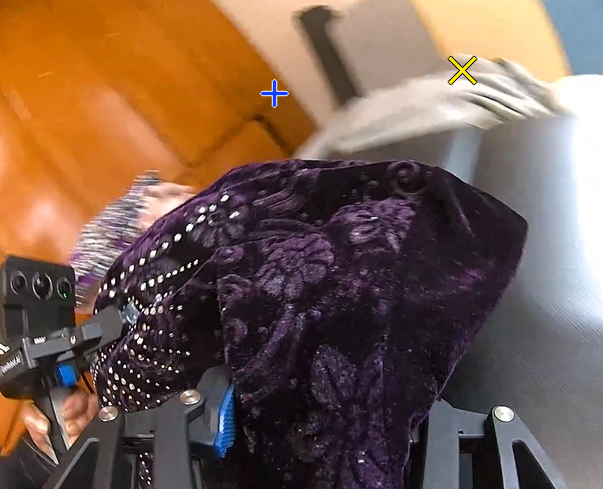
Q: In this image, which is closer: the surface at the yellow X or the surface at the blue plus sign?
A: the surface at the yellow X
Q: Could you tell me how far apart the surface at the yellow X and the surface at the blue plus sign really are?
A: 102.1 cm
